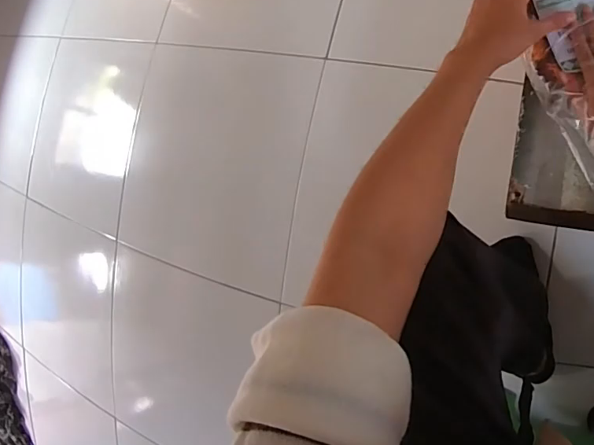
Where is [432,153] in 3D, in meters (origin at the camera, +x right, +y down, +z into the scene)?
(0.093, -0.047, 0.320)

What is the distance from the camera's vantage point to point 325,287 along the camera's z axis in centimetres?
27.2

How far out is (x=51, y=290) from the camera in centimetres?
190.4

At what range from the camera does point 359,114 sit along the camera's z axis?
732mm

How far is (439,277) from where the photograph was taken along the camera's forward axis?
330 mm

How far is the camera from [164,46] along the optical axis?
36.34 inches

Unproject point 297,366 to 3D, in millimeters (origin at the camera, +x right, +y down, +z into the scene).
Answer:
(-3, 66, 220)

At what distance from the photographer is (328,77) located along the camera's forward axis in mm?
752

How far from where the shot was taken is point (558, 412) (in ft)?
1.919

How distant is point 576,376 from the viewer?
1.893ft

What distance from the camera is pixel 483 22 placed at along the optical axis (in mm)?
383

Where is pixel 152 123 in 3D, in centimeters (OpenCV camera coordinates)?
(-30.5, -18.3, 94.5)
